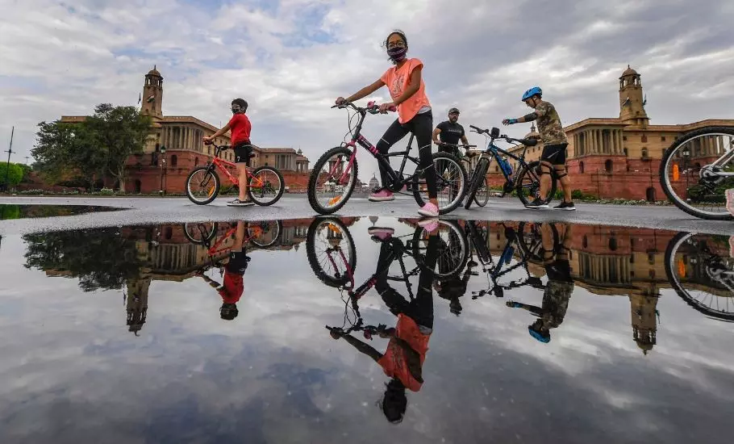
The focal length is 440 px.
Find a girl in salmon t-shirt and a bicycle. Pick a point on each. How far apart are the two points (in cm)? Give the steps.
Girl in salmon t-shirt: at (407, 115), depth ~ 357.9 cm
Bicycle: at (345, 171), depth ~ 376.0 cm
Difference across the image ~ 68.1 cm
Depth difference = 376.0 - 357.9 = 18.1 cm
Total distance = sqrt(difference across the image**2 + depth difference**2) = sqrt(68.1**2 + 18.1**2) = 70.5 cm
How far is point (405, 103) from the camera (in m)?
3.569
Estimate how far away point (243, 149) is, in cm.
532.8
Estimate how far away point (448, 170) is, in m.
4.316
